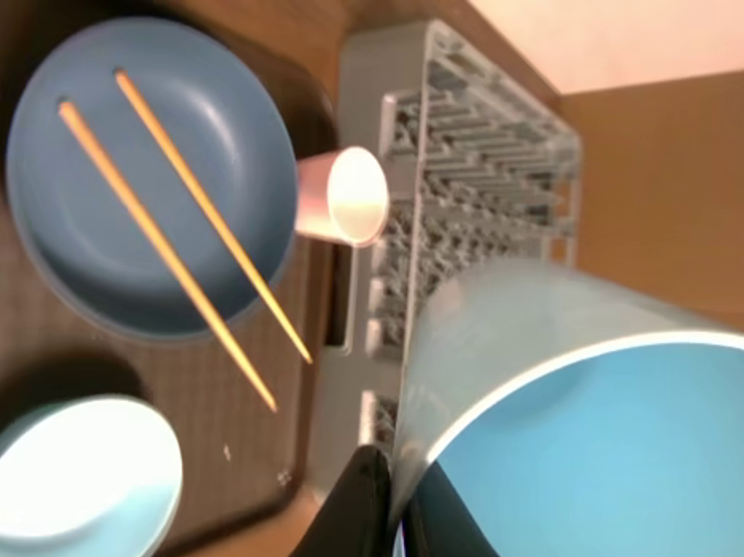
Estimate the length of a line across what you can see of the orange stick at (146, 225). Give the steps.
Real size ~ 29.7 cm
Edge pixels: (61, 102), (275, 411)
Size in pixels = sqrt((275 - 61)**2 + (411 - 102)**2) = 376 px
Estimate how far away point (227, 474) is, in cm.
44.7
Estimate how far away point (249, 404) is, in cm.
46.0
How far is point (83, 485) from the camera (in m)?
0.343
